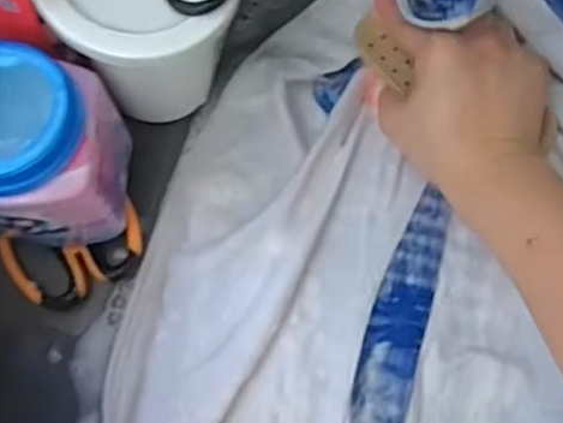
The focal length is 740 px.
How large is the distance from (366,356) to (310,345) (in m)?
0.036

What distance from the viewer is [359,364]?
459mm

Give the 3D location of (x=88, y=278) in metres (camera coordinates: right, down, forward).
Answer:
(-0.120, 0.041, 0.456)

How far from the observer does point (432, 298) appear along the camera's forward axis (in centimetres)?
47.3

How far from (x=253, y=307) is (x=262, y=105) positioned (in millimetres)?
138

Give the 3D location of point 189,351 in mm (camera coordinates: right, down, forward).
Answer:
(-58, 87, 463)

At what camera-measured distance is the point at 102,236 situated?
1.512 ft

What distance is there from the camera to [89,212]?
400 millimetres

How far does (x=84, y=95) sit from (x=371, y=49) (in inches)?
7.64

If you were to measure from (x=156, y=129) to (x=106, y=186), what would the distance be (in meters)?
0.081

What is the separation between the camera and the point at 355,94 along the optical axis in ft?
1.636

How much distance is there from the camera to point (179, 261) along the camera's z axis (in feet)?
1.568

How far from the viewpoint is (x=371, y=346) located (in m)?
0.465

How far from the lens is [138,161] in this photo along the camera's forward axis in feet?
1.561

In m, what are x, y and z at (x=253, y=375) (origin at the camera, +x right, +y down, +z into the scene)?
(-0.017, 0.100, 0.456)

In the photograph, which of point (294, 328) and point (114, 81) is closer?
point (114, 81)

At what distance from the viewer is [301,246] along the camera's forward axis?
474mm

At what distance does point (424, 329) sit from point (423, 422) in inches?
2.18

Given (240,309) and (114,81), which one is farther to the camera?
(240,309)

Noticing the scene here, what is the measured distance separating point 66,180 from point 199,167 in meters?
0.132
